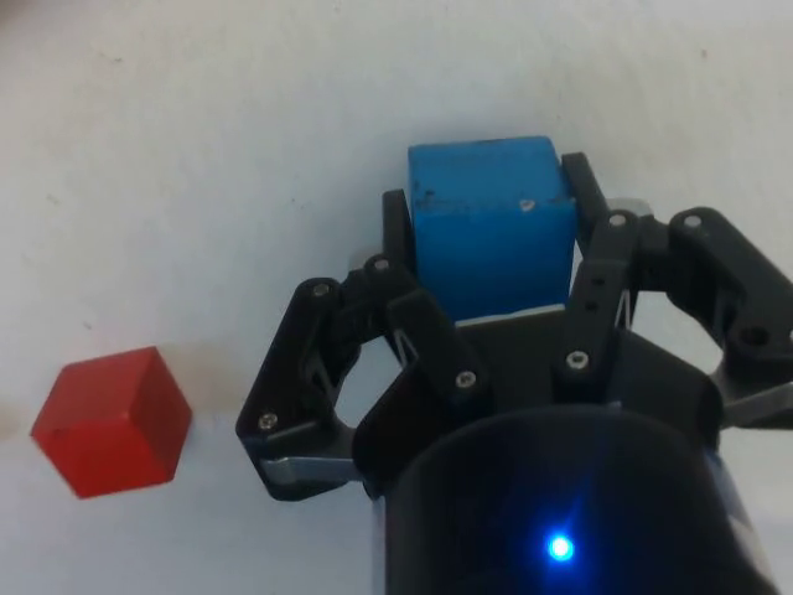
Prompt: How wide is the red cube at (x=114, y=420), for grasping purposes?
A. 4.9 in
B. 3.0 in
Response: B. 3.0 in

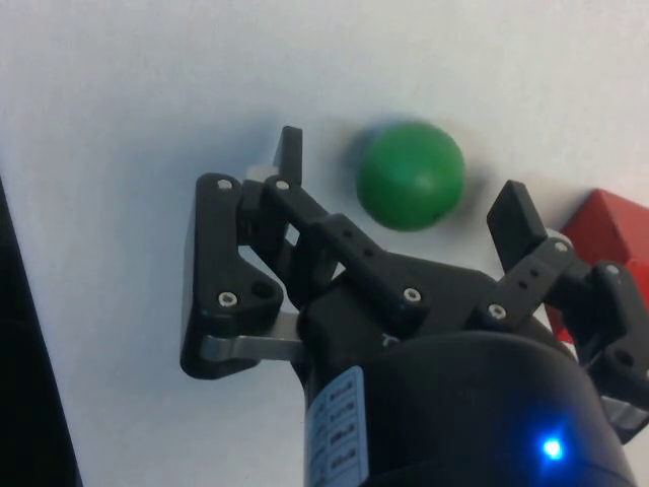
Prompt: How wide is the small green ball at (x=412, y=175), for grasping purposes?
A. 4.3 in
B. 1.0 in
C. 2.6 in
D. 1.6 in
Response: D. 1.6 in

